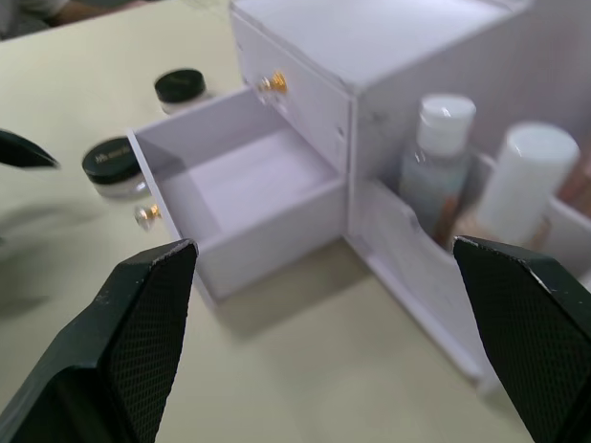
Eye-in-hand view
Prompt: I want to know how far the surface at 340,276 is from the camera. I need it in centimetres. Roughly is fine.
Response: 24 cm.

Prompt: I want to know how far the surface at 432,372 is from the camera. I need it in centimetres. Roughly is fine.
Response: 20 cm.

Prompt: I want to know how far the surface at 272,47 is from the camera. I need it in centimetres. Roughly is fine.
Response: 22 cm.

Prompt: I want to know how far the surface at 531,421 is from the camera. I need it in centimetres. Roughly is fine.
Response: 7 cm.

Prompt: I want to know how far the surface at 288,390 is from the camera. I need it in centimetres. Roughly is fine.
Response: 20 cm.

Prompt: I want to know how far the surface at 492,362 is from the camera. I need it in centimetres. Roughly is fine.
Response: 9 cm.

